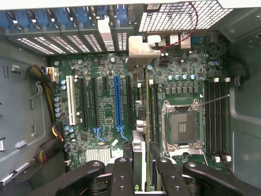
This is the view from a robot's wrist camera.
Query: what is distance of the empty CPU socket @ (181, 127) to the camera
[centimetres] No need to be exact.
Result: About 30 centimetres.
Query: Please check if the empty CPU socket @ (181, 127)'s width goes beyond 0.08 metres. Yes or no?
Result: No
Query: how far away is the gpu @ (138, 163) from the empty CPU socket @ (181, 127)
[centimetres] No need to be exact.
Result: I'd say 19 centimetres.
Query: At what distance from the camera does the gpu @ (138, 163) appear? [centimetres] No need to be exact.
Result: It's about 13 centimetres away.
